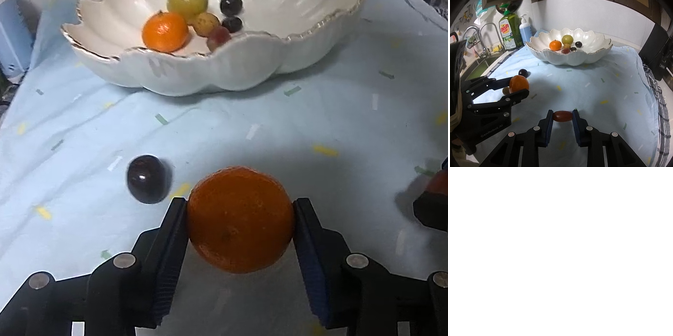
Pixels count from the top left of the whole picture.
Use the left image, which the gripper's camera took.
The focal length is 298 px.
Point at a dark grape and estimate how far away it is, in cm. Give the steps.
Position in the image: (146, 178)
Edge pixels: (149, 154), (149, 204)
Span in pixels = 204 − 154 = 50 px
Real span ≈ 2.9 cm
Distance from the camera = focal length × real span ÷ span in pixels = 298 × 2.9 ÷ 50 = 17.3 cm
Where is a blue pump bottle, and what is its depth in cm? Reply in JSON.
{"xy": [0, 18], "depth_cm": 24.5}
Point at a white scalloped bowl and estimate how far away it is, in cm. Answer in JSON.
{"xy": [292, 53], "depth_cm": 18.4}
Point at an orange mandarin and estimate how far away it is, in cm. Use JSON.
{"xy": [241, 219], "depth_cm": 10.2}
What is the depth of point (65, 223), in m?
0.158
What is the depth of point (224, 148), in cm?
19.2
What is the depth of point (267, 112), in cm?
21.2
